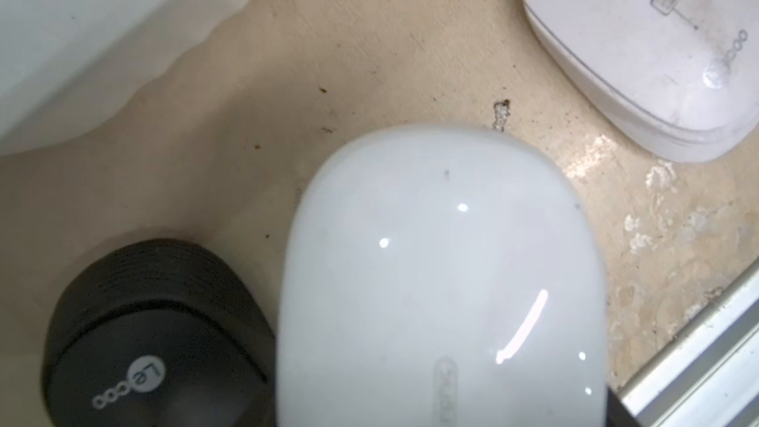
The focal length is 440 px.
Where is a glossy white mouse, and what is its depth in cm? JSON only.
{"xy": [439, 312], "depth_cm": 7.4}
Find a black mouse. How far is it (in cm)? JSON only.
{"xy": [151, 364], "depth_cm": 12.0}
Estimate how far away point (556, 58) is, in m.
0.150
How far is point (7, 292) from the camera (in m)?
0.141
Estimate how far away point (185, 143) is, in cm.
14.5
